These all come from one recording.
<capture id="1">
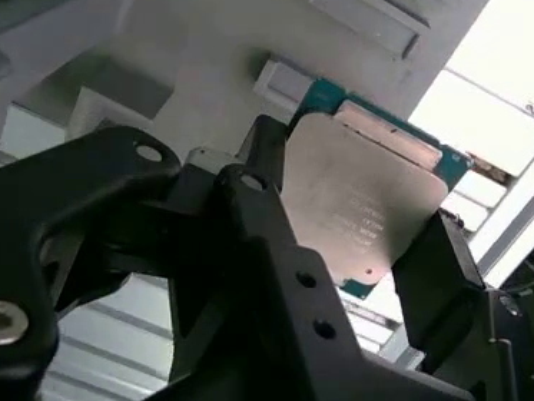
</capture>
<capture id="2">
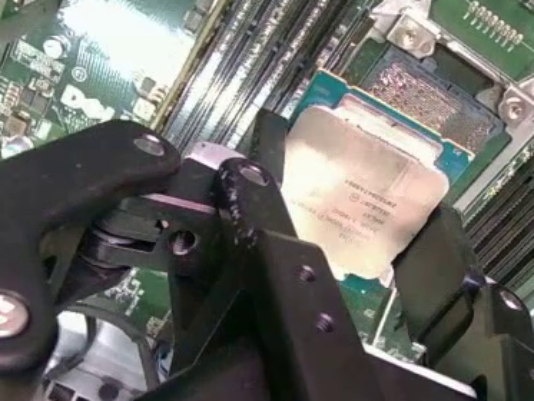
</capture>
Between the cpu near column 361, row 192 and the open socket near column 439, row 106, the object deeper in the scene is the open socket.
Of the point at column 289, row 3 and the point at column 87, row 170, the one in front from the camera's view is the point at column 87, row 170.
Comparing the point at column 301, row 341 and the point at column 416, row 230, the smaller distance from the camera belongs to the point at column 301, row 341.
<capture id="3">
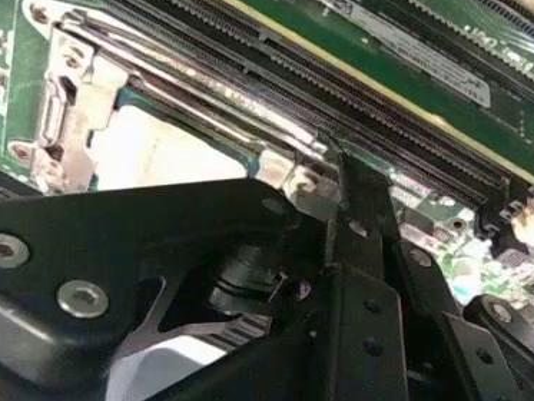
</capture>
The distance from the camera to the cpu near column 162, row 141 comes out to 16.1 cm.
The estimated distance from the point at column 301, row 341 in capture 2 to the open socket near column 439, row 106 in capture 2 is 14.4 cm.
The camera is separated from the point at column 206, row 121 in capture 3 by 15.6 cm.
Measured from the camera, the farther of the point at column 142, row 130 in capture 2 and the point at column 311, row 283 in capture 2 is the point at column 142, row 130 in capture 2.
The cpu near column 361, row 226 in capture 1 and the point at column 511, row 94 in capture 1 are 16.8 cm apart.
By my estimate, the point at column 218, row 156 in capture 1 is 13.0 cm from the camera.
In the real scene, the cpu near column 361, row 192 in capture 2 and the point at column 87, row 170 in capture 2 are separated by 7.5 cm, point to point.
